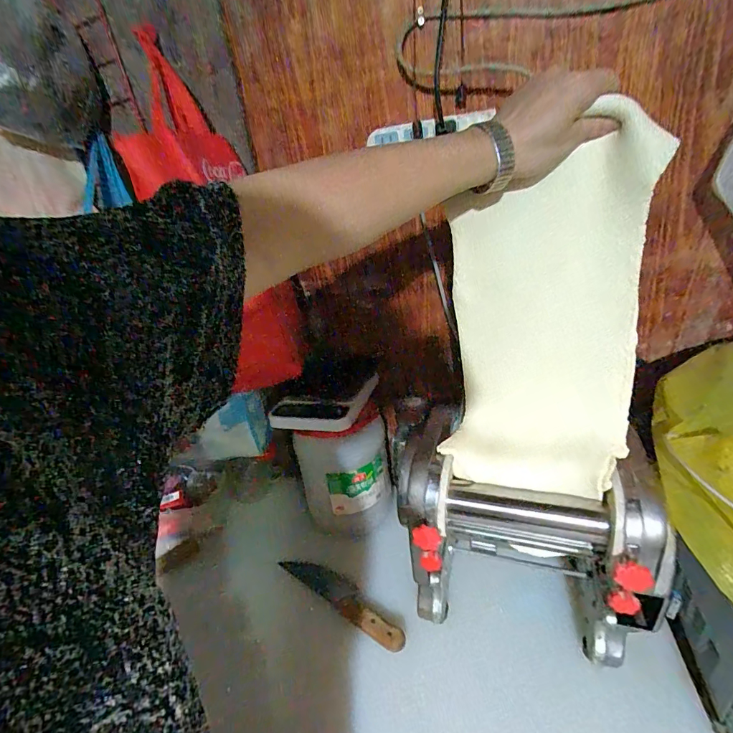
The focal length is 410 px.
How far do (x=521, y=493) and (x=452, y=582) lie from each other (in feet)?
0.936

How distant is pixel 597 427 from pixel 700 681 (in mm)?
369

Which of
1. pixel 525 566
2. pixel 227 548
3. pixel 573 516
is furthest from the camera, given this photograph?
pixel 227 548

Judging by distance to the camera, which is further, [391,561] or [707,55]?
[391,561]

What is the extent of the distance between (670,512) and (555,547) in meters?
0.137

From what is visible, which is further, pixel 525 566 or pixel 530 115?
pixel 525 566

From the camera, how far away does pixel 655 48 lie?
0.500 meters

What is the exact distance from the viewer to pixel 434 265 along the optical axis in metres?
0.658

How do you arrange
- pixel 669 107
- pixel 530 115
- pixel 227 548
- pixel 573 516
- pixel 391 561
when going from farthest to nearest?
pixel 227 548
pixel 391 561
pixel 669 107
pixel 573 516
pixel 530 115

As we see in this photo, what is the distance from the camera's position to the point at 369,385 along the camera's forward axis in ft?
2.338

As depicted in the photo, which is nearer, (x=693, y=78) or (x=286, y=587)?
(x=693, y=78)

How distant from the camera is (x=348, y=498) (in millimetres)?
739

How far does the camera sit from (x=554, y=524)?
48.4 cm

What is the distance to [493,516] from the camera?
51.3 centimetres

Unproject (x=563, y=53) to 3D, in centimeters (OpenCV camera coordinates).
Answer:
(24.7, -39.3, 50.9)

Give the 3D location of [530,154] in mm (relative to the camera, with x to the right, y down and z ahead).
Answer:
(141, -182, 348)

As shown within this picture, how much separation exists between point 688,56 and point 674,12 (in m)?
0.056

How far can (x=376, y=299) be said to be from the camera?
0.721 m

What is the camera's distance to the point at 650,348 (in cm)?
64.6

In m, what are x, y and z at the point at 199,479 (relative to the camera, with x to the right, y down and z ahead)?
(-0.382, 0.258, 0.925)

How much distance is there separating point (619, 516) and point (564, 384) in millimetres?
152

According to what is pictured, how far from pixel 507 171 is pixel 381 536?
2.156 ft

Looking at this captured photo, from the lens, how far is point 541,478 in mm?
499
